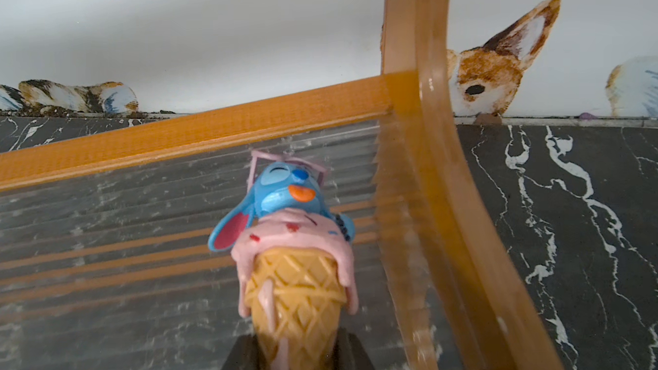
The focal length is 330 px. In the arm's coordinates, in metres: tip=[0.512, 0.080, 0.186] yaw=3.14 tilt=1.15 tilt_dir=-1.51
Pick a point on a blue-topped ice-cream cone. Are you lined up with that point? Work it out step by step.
Blue-topped ice-cream cone: at (295, 272)
Where the gripper would land if it went straight down: (300, 350)
Error right in the image ≈ 0.001 m
Error up in the image ≈ 0.015 m
Image right, in the arm's axes = (cos(yaw), sin(yaw)) = (cos(3.14), sin(3.14)) = (-1.000, 0.002)
Image up, in the arm's axes = (-sin(yaw), cos(yaw)) = (-0.002, -1.000)
Move = error right × image right + error up × image up = 0.001 × (-1.000, 0.002) + 0.015 × (-0.002, -1.000) = (-0.001, -0.015) m
Target = tip + move = (0.512, 0.080) + (-0.001, -0.015) = (0.511, 0.065) m
Length of the move = √((-0.001)² + (-0.015)²) = 0.015 m
Lined up (within 0.02 m)? 0.015 < 0.02, so yes
